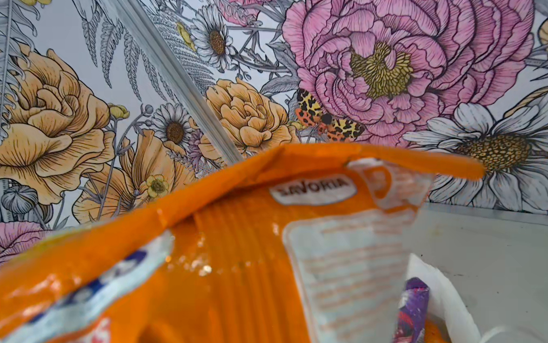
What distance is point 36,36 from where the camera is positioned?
514mm

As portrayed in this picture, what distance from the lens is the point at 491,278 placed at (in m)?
0.46

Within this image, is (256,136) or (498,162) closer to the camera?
(498,162)

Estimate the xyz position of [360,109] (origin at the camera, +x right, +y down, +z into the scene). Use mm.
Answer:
(165, -106, 545)

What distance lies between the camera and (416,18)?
1.323ft

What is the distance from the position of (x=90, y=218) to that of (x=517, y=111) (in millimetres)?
792

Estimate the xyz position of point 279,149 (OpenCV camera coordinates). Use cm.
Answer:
(0.2, -0.6, 8.6)

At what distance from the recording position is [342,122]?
1.925 ft

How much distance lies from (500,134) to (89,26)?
0.78 m

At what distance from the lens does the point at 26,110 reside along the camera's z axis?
49.9 cm

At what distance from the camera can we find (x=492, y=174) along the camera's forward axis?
502 millimetres

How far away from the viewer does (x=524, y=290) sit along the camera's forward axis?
0.43 m

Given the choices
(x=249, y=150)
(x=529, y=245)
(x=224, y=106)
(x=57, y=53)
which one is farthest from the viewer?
(x=249, y=150)

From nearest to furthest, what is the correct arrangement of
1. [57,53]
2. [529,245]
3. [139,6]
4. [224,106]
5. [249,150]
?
[529,245]
[57,53]
[139,6]
[224,106]
[249,150]

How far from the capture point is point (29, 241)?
1.631 feet

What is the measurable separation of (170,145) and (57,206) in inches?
11.12

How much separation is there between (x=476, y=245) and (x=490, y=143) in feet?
0.57

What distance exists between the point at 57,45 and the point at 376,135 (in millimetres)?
642

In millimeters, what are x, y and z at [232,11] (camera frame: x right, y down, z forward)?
(-77, -271, 535)

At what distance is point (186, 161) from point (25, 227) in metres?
0.37

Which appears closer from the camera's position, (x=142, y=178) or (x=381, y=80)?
(x=381, y=80)

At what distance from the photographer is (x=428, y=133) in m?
0.51

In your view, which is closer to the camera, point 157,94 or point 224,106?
point 157,94
